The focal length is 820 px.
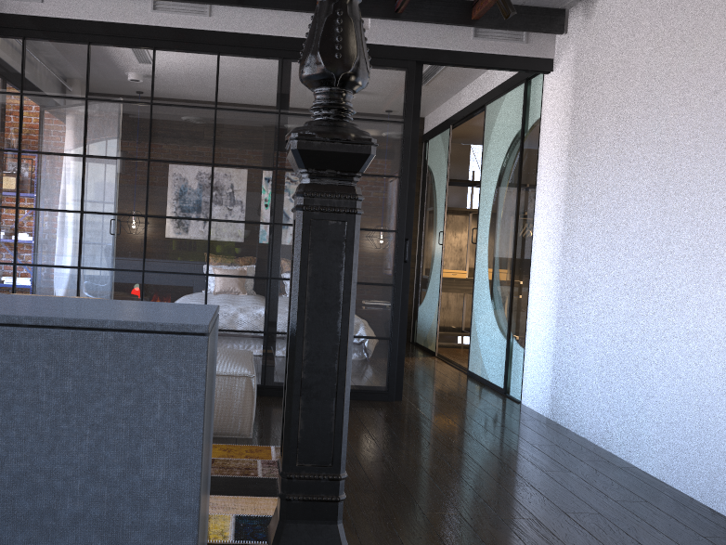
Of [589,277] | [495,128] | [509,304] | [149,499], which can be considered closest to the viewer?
[149,499]

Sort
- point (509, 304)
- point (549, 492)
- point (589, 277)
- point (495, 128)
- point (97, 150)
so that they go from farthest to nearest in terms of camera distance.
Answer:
point (495, 128) > point (509, 304) > point (97, 150) > point (589, 277) > point (549, 492)

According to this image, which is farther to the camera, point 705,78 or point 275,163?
point 275,163

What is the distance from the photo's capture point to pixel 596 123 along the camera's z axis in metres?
5.07

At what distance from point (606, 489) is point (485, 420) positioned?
1541 mm

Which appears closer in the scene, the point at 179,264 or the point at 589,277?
the point at 589,277

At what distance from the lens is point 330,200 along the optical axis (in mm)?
1933

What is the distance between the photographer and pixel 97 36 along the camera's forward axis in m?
5.42

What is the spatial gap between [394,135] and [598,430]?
238 centimetres

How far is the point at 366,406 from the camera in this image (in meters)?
5.52

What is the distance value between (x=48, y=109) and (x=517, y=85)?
350 centimetres

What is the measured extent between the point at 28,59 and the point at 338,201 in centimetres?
424

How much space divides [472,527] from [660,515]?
2.91 feet

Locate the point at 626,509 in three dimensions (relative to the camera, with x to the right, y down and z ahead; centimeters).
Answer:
(111, 100, 351)

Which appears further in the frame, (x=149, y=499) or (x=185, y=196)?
(x=185, y=196)

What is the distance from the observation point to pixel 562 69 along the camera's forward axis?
5684 mm

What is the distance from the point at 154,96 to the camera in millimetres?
5495

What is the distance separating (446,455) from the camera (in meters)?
4.25

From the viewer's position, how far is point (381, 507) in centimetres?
328

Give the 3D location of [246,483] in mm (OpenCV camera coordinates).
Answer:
(-494, 894, 3452)

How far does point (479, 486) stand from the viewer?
3.71 m

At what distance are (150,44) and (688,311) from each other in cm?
373

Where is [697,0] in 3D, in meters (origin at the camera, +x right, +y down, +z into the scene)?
(1.58, -1.28, 4.01)
